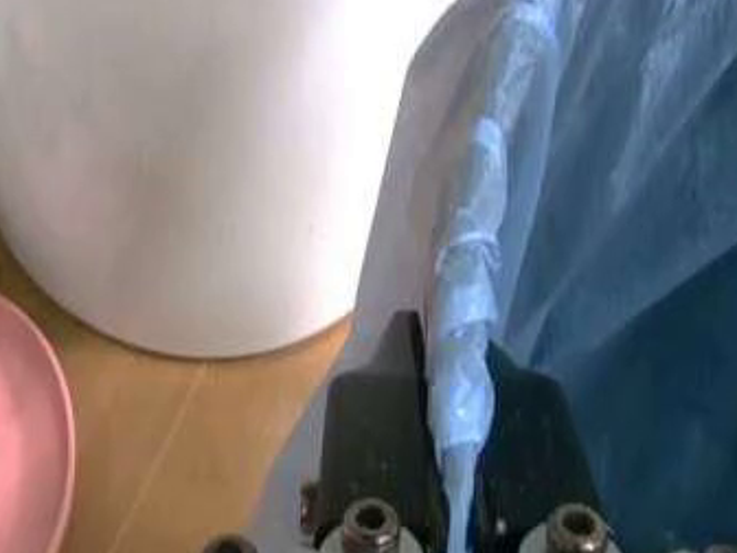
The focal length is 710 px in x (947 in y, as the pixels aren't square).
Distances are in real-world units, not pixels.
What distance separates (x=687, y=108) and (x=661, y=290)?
0.154 feet

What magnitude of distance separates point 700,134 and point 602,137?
0.099ft

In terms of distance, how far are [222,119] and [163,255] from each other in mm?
91

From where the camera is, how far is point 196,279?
0.42 m

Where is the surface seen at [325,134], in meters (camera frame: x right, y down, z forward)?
(-0.022, -0.055, 0.375)

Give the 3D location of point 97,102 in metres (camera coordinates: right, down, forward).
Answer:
(-0.129, -0.062, 0.345)

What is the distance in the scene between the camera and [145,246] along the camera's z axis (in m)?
0.41

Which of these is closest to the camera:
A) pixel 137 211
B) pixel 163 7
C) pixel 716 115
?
pixel 716 115

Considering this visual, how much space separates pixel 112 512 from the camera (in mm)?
421

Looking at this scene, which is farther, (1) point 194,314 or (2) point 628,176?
(1) point 194,314

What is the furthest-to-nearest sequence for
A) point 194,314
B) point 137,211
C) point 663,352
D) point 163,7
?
point 194,314
point 137,211
point 163,7
point 663,352

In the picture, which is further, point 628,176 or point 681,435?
point 681,435

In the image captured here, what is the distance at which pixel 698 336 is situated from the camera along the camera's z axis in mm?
229

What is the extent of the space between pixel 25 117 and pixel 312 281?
0.585 ft

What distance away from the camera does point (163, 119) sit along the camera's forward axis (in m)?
0.35

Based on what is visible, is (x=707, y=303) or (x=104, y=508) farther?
(x=104, y=508)

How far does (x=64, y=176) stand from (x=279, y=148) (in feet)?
0.39

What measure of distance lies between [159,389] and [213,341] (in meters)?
0.04

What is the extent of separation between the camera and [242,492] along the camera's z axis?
0.44m

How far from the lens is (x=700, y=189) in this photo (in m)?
0.21

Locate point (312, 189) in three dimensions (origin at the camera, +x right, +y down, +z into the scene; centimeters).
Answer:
(-3.0, -3.6, 39.9)

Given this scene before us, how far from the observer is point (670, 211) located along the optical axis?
8.25 inches

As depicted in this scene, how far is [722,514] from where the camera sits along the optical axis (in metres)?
0.25
